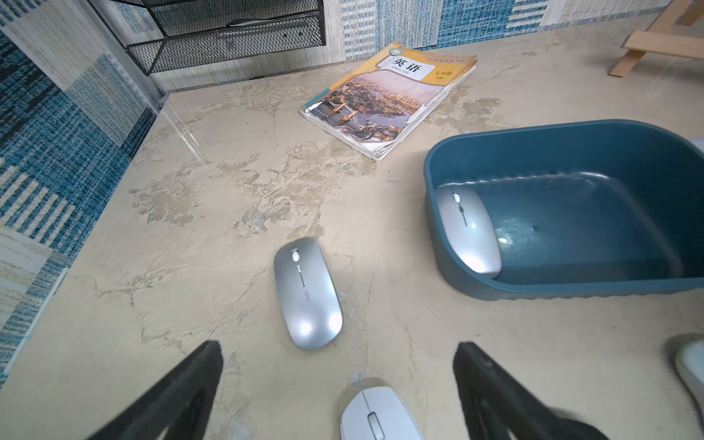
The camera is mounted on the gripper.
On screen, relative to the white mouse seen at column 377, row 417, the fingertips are higher.
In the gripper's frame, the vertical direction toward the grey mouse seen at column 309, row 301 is down.
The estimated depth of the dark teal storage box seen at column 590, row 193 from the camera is 0.275 meters.
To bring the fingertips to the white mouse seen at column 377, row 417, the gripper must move 0.028 meters right, 0.123 meters down and 0.037 meters forward.
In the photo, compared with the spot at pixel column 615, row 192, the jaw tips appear lower.
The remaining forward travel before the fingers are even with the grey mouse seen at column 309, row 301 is 0.112 meters.
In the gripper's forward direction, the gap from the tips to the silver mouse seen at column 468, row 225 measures 0.153 meters.
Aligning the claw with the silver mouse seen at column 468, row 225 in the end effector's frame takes 0.128 meters right and 0.034 meters down.
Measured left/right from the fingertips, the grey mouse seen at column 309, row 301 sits 0.030 meters left.
